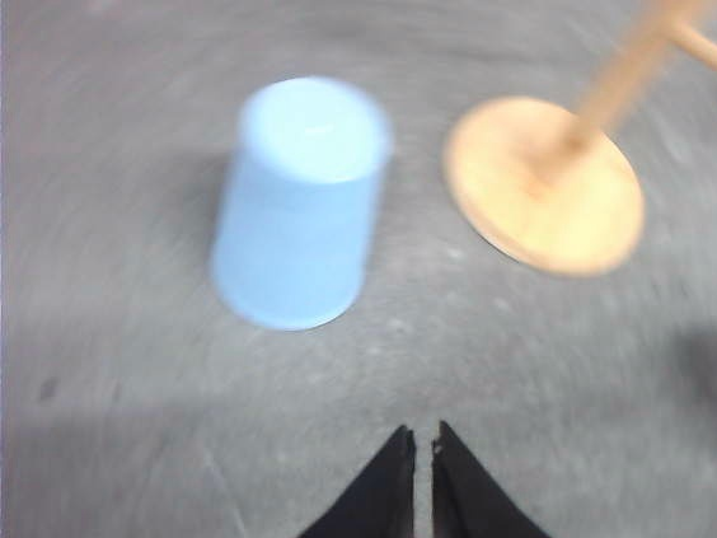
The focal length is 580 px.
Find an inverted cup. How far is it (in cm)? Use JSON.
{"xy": [299, 202], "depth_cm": 24.6}
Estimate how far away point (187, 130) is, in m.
0.361
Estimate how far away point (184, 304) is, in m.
0.309
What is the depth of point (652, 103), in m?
0.517
